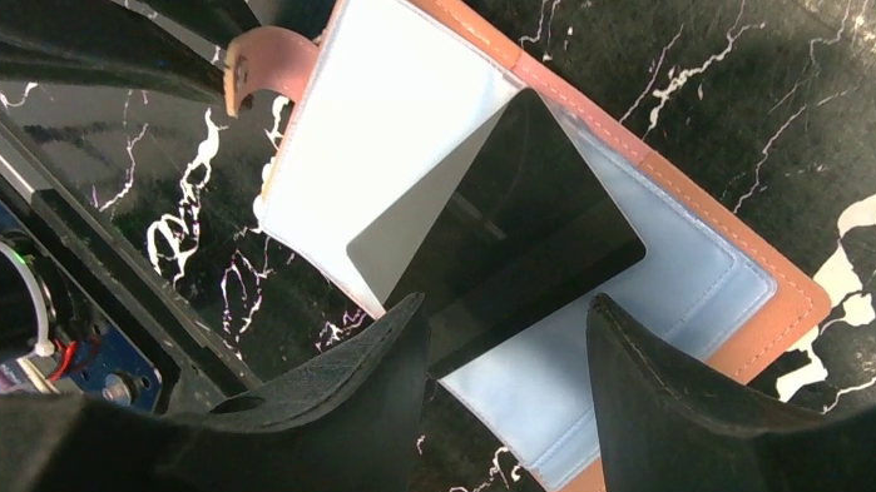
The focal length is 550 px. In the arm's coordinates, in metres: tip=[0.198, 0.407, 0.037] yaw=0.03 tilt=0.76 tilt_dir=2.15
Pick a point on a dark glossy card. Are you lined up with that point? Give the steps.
Dark glossy card: at (533, 237)
Spot straight below the gripper: (523, 292)
Error right in the image ≈ 0.004 m
Error up in the image ≈ 0.017 m
Image right, in the arm's axes = (cos(yaw), sin(yaw)) = (cos(0.03), sin(0.03)) = (1.000, 0.030)
Image up, in the arm's axes = (-sin(yaw), cos(yaw)) = (-0.030, 1.000)
Move = error right × image right + error up × image up = 0.004 × (1.000, 0.030) + 0.017 × (-0.030, 1.000) = (0.003, 0.017) m
Goal = tip + move = (0.198, 0.407) + (0.003, 0.017) = (0.201, 0.424) m
Length of the move = √(0.003² + 0.017²) = 0.017 m
Lined up (within 0.02 m)? 0.017 < 0.02, so yes
